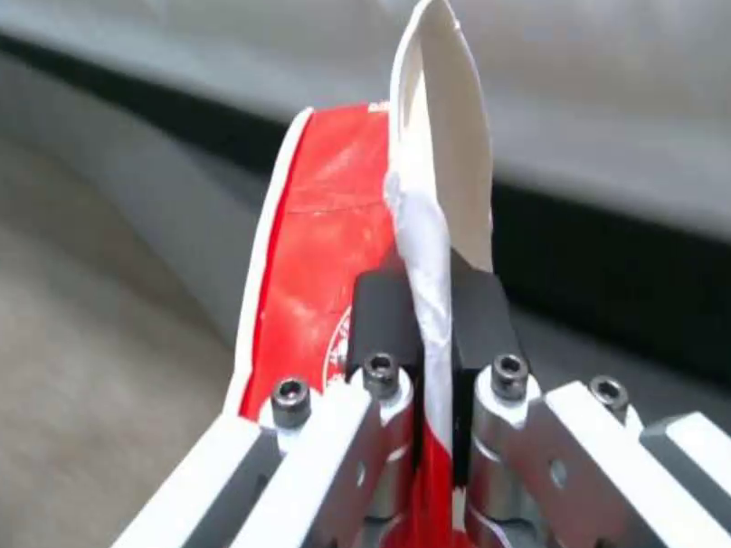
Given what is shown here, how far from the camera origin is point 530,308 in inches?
10.93

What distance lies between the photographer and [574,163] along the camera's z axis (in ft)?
0.668

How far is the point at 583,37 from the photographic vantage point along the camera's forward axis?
6.86 inches

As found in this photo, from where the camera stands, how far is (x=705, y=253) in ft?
0.682

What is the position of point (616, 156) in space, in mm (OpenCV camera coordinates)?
(113, -40, 193)

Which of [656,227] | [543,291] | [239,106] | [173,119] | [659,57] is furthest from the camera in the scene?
[173,119]

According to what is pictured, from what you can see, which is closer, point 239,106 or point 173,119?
point 239,106

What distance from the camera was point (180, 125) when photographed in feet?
1.300

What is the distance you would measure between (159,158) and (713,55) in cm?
44.5

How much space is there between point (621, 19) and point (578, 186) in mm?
63

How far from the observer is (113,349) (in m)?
0.500

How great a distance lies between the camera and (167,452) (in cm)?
43.9

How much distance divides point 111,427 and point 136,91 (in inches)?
9.85

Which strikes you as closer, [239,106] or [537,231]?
[537,231]

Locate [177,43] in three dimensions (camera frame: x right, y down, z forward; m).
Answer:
(-0.127, -0.117, 0.298)

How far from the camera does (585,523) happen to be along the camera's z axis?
7.1 centimetres

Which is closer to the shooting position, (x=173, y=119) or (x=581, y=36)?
(x=581, y=36)

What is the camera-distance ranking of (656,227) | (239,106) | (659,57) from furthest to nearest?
(239,106), (656,227), (659,57)

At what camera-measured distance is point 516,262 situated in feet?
0.846

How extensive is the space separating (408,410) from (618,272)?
19.2cm

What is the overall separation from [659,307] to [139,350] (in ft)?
1.633

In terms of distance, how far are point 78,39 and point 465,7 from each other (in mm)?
317

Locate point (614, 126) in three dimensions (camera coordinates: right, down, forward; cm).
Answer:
(10.9, -4.8, 18.6)
